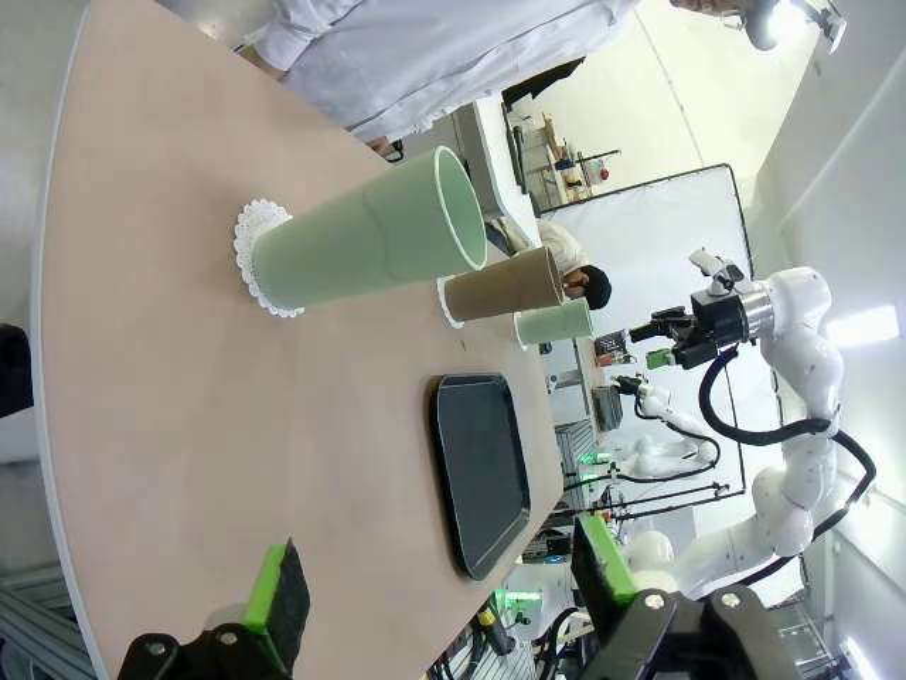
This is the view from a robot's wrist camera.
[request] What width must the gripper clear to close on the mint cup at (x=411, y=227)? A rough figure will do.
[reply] 3 inches.
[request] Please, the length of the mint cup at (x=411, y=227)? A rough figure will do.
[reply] 7 inches.
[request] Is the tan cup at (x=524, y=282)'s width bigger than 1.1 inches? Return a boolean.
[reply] True
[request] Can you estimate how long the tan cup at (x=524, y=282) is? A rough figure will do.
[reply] 6 inches.
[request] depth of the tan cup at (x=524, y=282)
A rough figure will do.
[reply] 27 inches.
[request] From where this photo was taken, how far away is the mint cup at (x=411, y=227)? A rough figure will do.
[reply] 12 inches.
